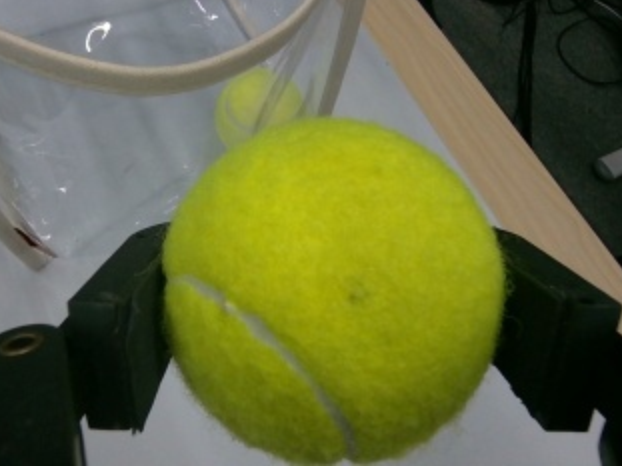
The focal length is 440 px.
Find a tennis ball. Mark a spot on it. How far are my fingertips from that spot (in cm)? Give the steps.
Where the fingertips would meet: at (319, 250), depth ≈ 11.2 cm
Tennis ball: at (335, 267), depth ≈ 6.6 cm
Forward = object depth − fingertip depth = 6.6 − 11.2 = -4.6 cm
Right of the fingertips ≈ -0.1 cm
Down from the fingertips ≈ 0.0 cm
Distance = √(forward² + right² + down²) = √((-4.6)² + (-0.1)² + 0.0²) = 4.6 cm
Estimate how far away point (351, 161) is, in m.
0.07
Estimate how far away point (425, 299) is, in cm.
6.7
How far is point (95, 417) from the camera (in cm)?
7.1
